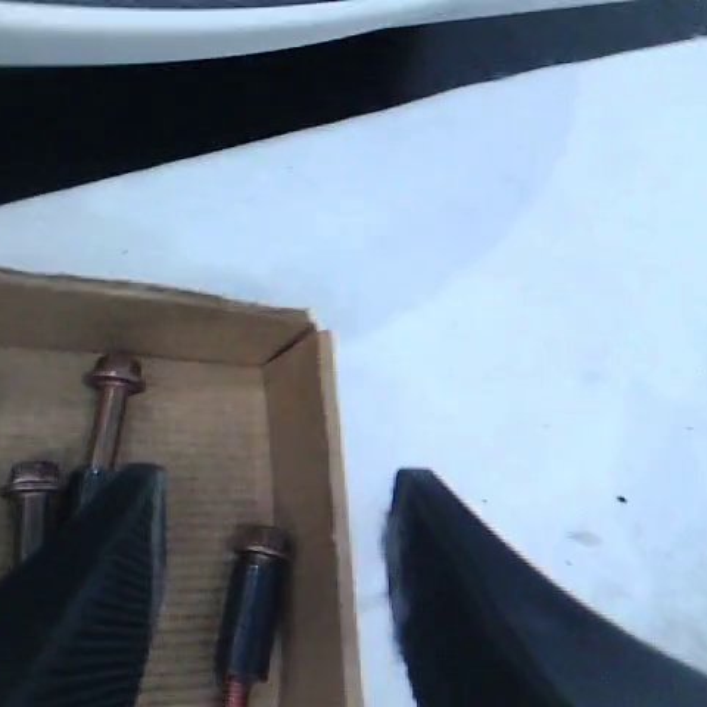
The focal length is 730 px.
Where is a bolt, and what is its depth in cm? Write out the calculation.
Position in the image: (261, 567)
Opposite edges: (224, 612), (278, 621)
Apparent span = √((278 - 224)² + (621 - 612)²) = 55 px
Actual span ≈ 1.8 cm
Depth = focal length · actual span / apparent span = 730 · 1.8 / 55 = 23.9 cm
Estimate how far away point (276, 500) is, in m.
0.264
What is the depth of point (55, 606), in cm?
7.5
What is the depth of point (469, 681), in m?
0.083
